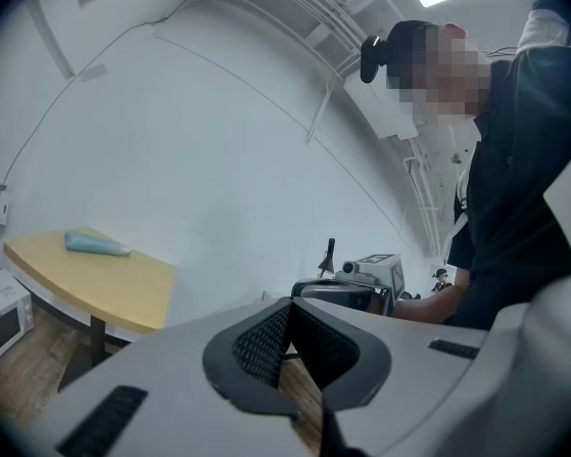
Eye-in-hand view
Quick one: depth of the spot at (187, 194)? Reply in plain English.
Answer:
Relative to the camera, the spot at (187, 194) sits at a depth of 788 mm.
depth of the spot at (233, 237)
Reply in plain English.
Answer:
Measured from the camera, the spot at (233, 237) is 947 mm away.
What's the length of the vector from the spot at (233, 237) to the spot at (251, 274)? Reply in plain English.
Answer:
The real-world distance between the spot at (233, 237) and the spot at (251, 274) is approximately 287 mm.
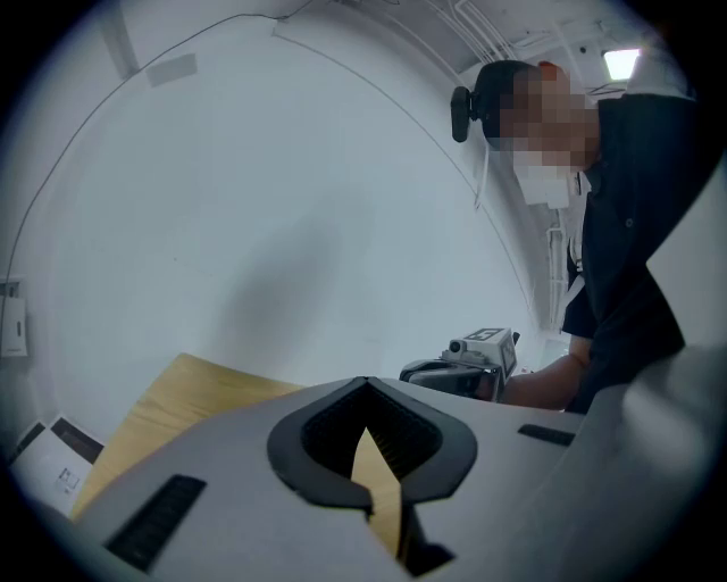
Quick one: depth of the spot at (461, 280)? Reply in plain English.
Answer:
Relative to the camera, the spot at (461, 280) sits at a depth of 921 mm.
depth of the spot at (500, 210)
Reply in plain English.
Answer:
Measured from the camera, the spot at (500, 210) is 1222 mm away.
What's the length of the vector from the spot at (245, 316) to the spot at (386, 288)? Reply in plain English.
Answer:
The real-world distance between the spot at (245, 316) and the spot at (386, 288) is approximately 490 mm.
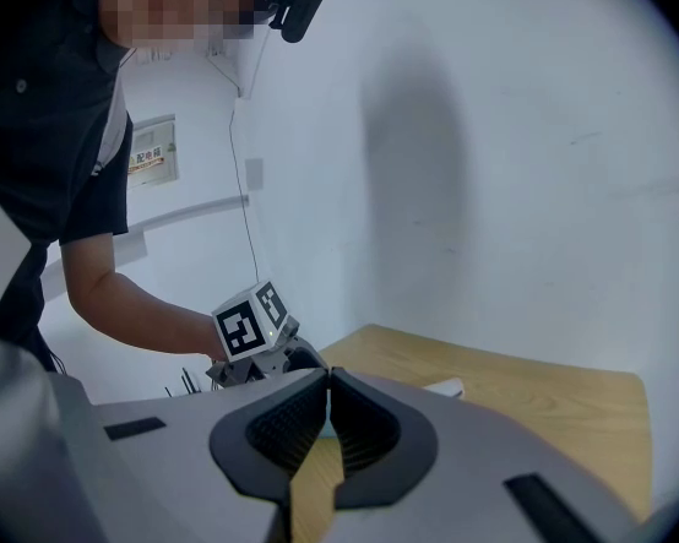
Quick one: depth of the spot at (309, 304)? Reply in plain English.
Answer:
Relative to the camera, the spot at (309, 304) sits at a depth of 853 mm.
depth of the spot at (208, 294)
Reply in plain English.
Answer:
Measured from the camera, the spot at (208, 294) is 884 mm away.
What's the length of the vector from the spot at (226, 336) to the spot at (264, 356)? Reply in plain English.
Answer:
The real-world distance between the spot at (226, 336) and the spot at (264, 356) is approximately 50 mm.
